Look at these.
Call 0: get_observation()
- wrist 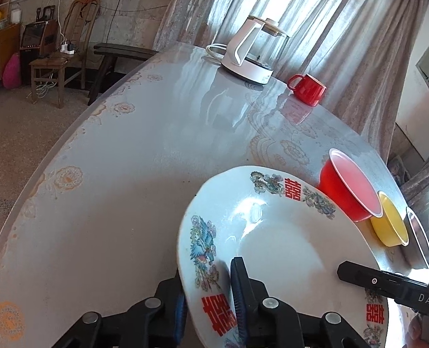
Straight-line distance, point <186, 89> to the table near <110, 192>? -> About 233 millimeters, straight-line.
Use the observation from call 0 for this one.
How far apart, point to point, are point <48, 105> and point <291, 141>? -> Best guess: 1891 millimeters.
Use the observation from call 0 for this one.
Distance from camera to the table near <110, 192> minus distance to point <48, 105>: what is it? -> Something like -1139 millimeters.
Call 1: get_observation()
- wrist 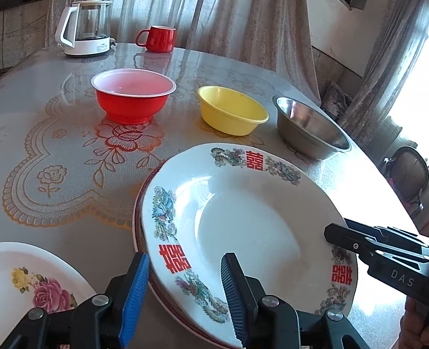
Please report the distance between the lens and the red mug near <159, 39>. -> I'd estimate 586 millimeters.
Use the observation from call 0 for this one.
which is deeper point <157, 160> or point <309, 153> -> I think point <309, 153>.
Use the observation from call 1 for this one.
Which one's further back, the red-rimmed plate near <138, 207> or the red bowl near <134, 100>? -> I think the red bowl.
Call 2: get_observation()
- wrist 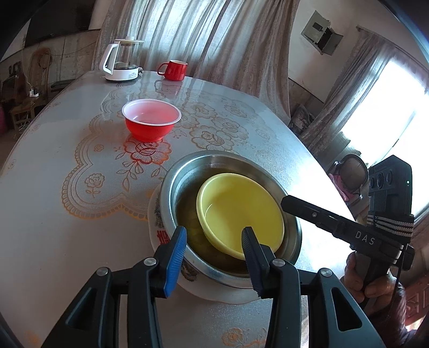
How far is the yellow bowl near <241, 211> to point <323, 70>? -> Approximately 3011 millimeters.
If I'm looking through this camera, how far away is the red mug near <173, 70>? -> Looks like 542 millimeters.
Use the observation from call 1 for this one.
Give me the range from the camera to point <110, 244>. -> It's about 155 millimeters away.
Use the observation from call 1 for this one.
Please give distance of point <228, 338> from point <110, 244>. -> Straight line: 114 millimeters.
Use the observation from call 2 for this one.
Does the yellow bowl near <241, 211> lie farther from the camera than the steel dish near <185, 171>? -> yes
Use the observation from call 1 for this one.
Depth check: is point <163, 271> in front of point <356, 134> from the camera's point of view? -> yes
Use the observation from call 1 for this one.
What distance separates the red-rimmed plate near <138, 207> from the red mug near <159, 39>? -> Best guess: 635 millimeters.
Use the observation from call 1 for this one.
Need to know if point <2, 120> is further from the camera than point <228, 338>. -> yes
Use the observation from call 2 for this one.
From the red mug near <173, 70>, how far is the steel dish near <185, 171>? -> About 599 millimeters.
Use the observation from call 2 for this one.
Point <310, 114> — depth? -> Maybe 2243 millimeters.
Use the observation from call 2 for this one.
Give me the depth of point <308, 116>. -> 2175 millimeters or so.
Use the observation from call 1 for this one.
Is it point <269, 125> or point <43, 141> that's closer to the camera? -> I'd say point <43, 141>.
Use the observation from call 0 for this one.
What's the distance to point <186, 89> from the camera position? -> Depth: 320 millimeters.
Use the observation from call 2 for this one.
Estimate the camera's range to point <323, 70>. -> The depth is 1717 millimeters.
